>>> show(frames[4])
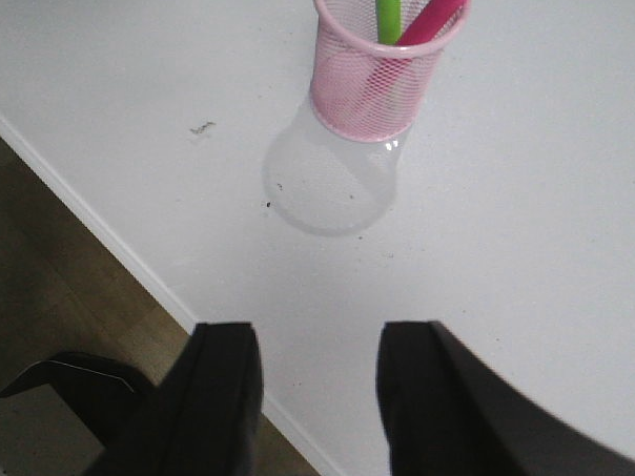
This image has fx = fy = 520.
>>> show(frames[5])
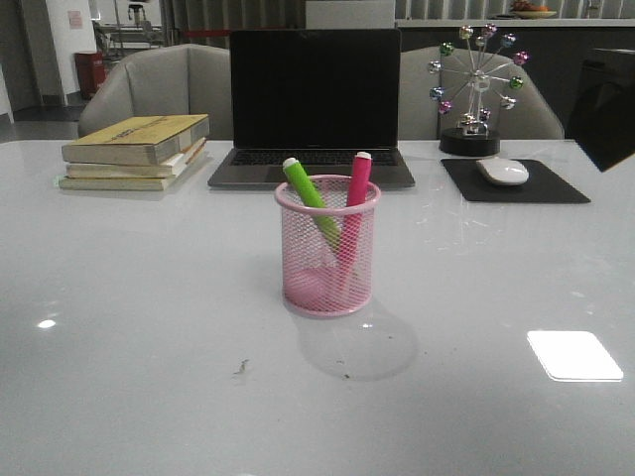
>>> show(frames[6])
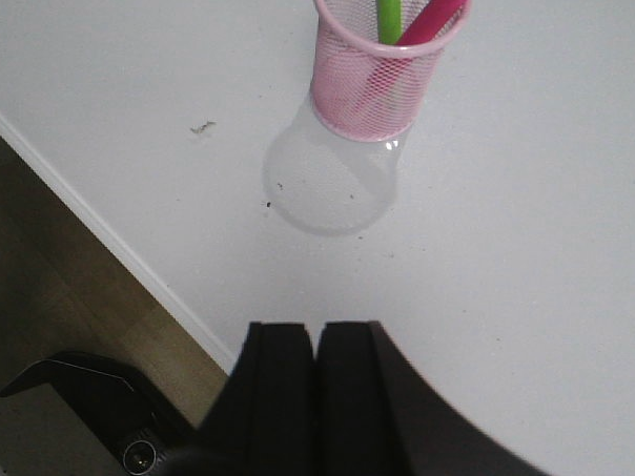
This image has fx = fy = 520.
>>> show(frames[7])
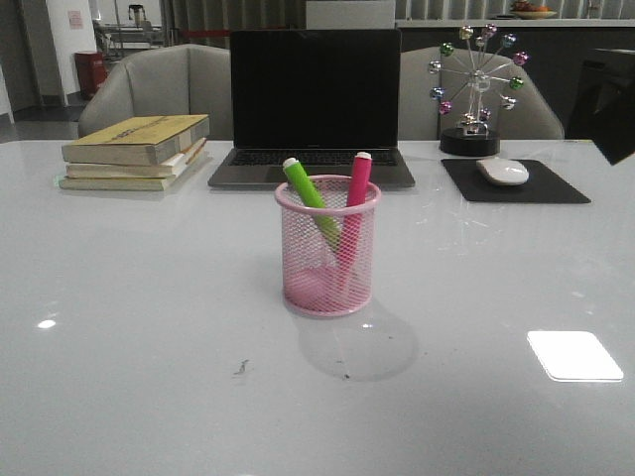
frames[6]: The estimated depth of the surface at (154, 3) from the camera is 40 cm.
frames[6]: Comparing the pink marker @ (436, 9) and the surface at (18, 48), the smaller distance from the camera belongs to the pink marker @ (436, 9).
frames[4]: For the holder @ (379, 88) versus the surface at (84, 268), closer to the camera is the holder @ (379, 88).
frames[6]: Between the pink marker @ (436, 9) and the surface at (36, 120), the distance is 27 cm.
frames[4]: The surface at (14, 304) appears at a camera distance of 104 cm.
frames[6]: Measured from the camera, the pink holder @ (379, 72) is 30 cm away.
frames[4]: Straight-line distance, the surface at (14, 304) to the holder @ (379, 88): 100 cm.
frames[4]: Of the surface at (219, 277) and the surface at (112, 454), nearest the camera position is the surface at (112, 454).
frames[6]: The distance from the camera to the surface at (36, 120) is 36 cm.
